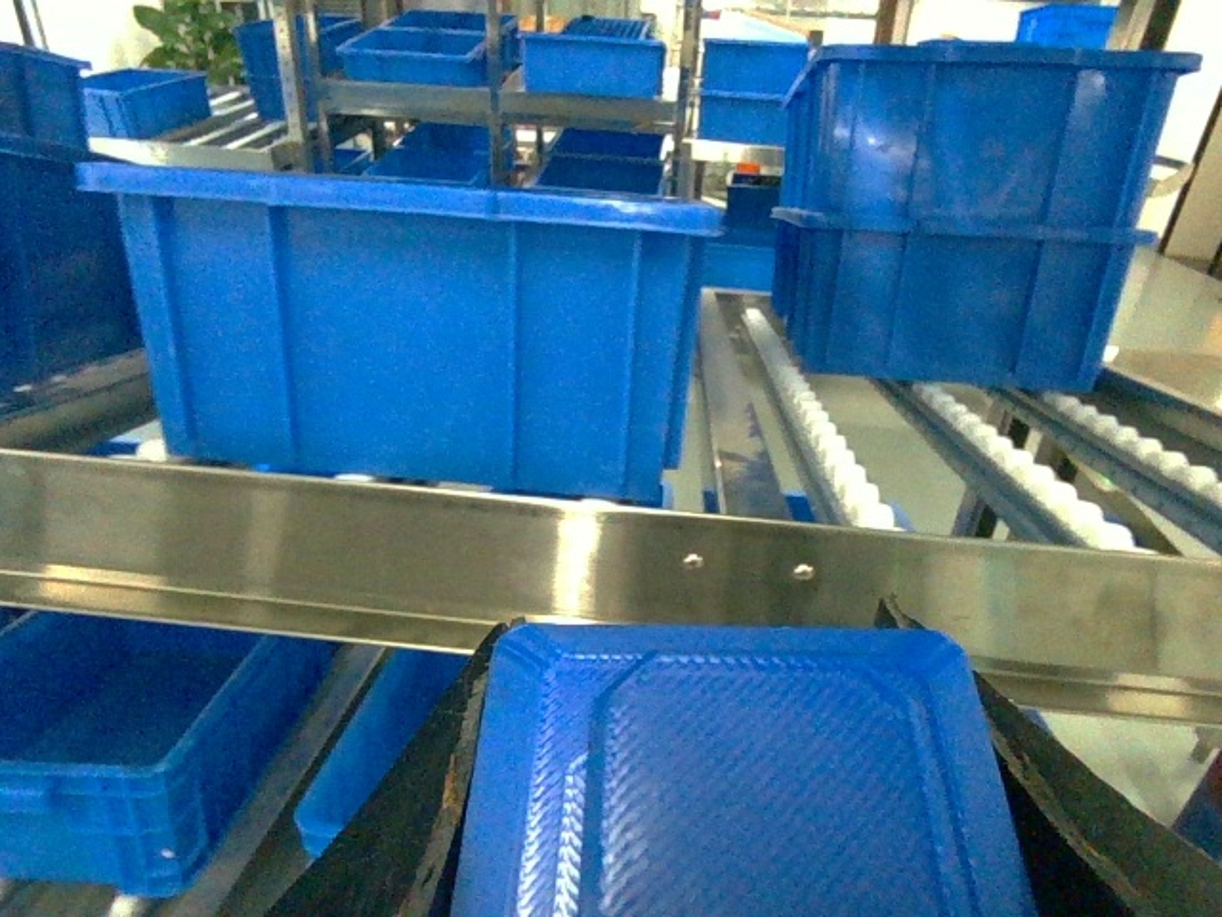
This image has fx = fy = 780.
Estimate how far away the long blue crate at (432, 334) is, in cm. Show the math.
Actual span ~ 31.0 cm
Endpoints: (142, 314), (688, 352)
Span in pixels = sqrt((688 - 142)**2 + (352 - 314)**2) = 547 px
Depth = focal length * actual span / span in pixels = 780 * 31.0 / 547 = 44.2 cm
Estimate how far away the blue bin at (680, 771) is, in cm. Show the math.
Actual span ~ 4.7 cm
Endpoints: (474, 771), (997, 771)
Span in pixels = 997 - 474 = 523 px
Depth = focal length * actual span / span in pixels = 780 * 4.7 / 523 = 7.0 cm
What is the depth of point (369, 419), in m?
0.446
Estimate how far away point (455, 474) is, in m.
0.456
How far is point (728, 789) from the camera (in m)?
0.065
